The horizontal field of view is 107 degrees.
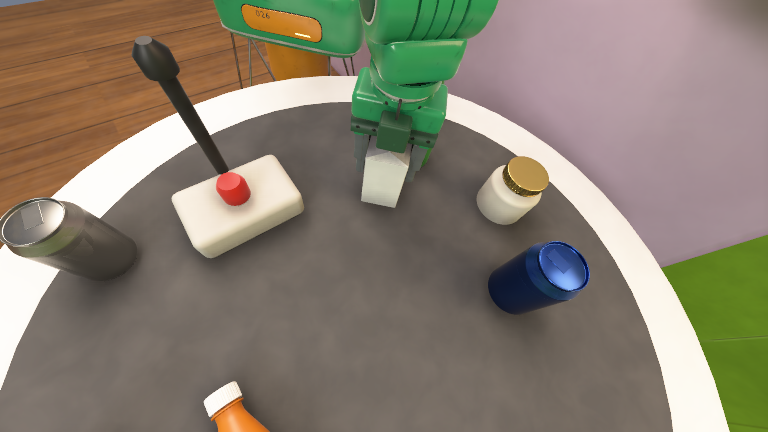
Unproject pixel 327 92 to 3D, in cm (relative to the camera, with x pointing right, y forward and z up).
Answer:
(-10.7, 54.2, 23.4)

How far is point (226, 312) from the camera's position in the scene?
1.114 feet

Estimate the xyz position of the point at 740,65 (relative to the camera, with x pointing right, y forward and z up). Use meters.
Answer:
(0.614, 0.493, 0.259)

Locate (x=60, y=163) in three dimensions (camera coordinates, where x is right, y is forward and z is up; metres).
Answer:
(-1.370, 1.211, 0.222)

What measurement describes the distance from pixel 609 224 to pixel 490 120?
0.908 feet

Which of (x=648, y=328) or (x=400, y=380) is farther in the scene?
(x=648, y=328)

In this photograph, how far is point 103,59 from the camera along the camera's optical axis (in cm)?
151.5

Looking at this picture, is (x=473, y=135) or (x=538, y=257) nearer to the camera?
(x=538, y=257)

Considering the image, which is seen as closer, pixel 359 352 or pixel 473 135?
pixel 359 352

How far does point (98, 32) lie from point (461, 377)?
96.14 inches

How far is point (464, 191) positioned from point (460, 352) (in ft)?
0.79

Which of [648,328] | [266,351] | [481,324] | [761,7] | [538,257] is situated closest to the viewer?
[538,257]

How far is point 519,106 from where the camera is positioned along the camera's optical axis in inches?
33.81

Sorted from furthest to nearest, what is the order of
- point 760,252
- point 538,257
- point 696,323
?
point 696,323
point 760,252
point 538,257

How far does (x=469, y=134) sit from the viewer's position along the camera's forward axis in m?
0.53

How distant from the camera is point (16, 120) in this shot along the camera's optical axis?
1.28m

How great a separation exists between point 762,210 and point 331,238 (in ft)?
2.69

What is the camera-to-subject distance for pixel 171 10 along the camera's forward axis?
5.825 ft

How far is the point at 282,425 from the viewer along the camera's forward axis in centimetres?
29.7

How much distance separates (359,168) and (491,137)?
0.29 m

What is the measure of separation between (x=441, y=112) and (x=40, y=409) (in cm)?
48.7

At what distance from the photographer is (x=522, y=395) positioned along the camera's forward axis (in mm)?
338

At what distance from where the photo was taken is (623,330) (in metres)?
0.39
